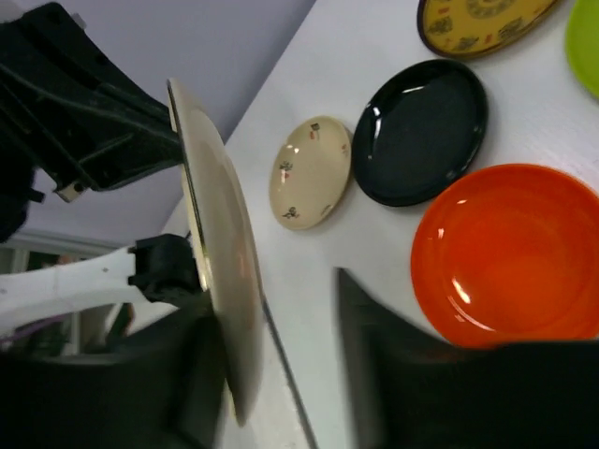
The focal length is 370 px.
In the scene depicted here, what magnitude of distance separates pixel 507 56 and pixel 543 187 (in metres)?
0.13

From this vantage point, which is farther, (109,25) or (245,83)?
(245,83)

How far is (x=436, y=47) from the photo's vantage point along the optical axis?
1.201 feet

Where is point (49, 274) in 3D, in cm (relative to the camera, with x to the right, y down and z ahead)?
(-31.7, 6.0, 46.0)

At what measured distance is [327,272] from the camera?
1.414ft

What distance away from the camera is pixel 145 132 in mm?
200

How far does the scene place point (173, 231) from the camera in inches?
30.95

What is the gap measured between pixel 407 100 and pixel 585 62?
0.15 metres

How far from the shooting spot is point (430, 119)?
0.36 metres

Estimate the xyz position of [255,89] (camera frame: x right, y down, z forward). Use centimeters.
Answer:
(-8.2, -24.9, 66.7)

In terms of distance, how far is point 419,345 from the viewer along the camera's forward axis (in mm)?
71

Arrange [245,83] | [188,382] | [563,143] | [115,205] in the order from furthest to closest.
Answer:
[115,205] > [245,83] > [563,143] > [188,382]

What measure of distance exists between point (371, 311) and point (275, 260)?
1.373 feet

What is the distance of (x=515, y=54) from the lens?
1.025 ft

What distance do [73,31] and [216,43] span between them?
0.42 meters

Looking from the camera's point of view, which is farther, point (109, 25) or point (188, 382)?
point (109, 25)

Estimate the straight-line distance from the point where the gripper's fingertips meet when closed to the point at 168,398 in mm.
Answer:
90

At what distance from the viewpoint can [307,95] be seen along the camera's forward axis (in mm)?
530

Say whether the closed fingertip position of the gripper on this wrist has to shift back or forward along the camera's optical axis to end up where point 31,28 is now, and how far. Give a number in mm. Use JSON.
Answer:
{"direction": "forward", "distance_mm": 52}

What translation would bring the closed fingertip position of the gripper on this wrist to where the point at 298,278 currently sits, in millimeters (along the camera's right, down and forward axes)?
(1, 45, 317)

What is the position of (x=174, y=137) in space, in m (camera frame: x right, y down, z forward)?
(-0.068, -0.048, 0.197)

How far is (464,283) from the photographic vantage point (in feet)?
0.99

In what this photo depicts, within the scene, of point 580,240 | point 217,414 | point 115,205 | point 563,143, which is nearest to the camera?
point 217,414

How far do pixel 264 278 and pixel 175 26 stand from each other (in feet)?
1.32

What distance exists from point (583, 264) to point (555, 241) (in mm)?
23

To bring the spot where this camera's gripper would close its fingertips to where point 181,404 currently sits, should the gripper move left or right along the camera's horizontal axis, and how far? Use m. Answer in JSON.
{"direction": "left", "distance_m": 0.017}

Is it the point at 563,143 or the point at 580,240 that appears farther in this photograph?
the point at 563,143
